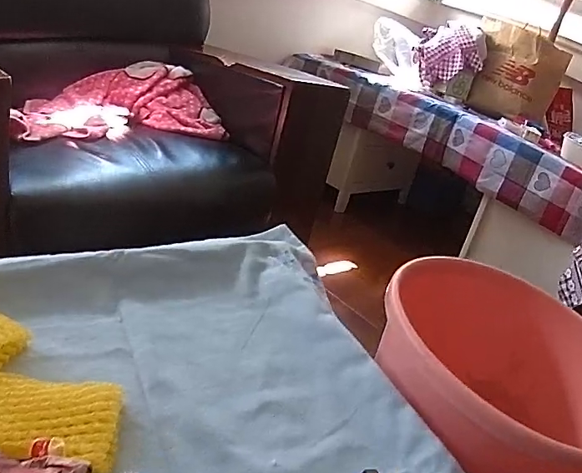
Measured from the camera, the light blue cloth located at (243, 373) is 0.296 meters away.
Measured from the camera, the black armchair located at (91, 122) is 1.024 meters away.
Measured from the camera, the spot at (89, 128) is 1.006 meters away.
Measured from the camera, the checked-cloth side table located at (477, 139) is 1.465 meters away.
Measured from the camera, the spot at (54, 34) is 1.121 meters away.
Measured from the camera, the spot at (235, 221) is 1.039 meters away.
